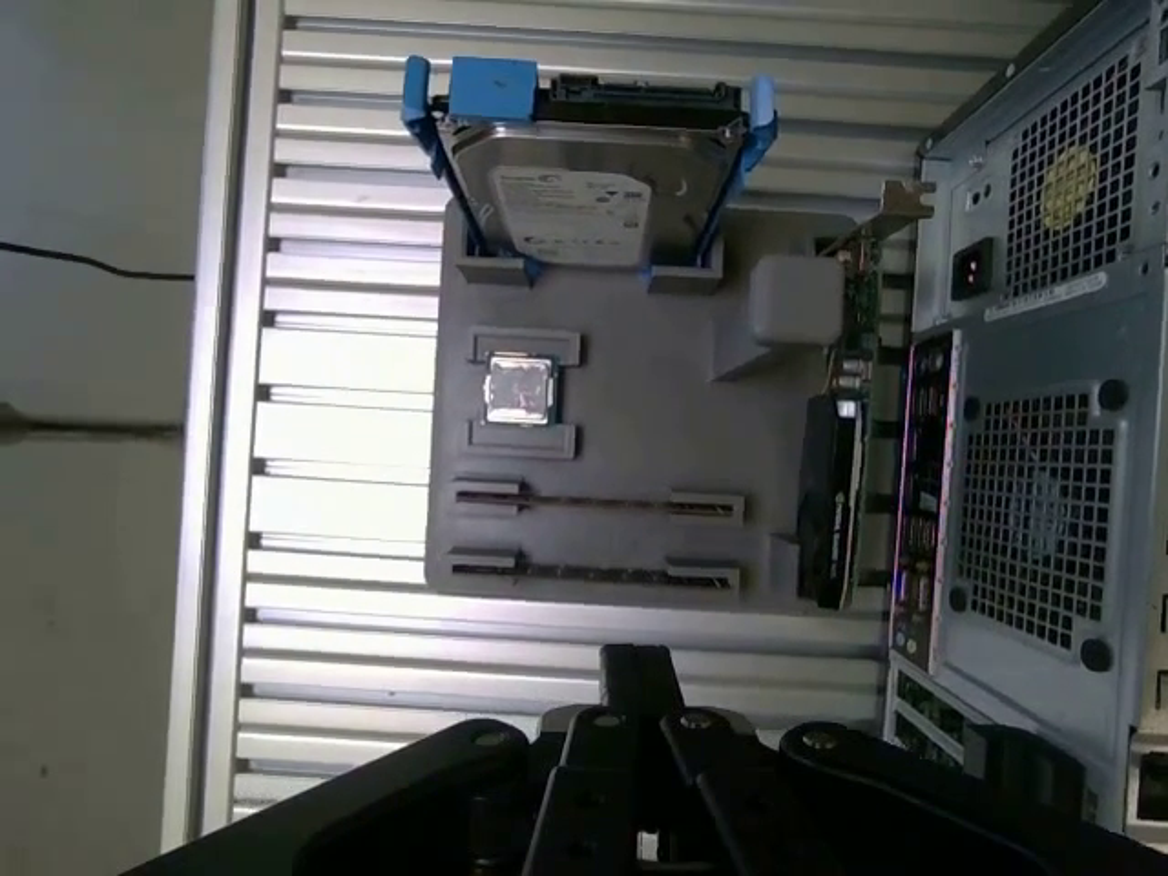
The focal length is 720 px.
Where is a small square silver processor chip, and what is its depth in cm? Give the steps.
Position in the image: (521, 382)
Edge pixels: (484, 387), (553, 392)
Apparent span = √((553 − 484)² + (392 − 387)²) = 69 px
Real span ≈ 3.5 cm
Depth = focal length × real span / apparent span = 720 × 3.5 / 69 = 36.5 cm
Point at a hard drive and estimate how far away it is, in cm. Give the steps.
Position in the image: (581, 172)
Edge pixels: (430, 155), (743, 177)
Apparent span = √((743 − 430)² + (177 − 155)²) = 314 px
Real span ≈ 10.9 cm
Depth = focal length × real span / apparent span = 720 × 10.9 / 314 = 25.0 cm
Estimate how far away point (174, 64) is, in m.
1.201
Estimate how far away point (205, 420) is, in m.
0.378
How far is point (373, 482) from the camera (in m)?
0.379
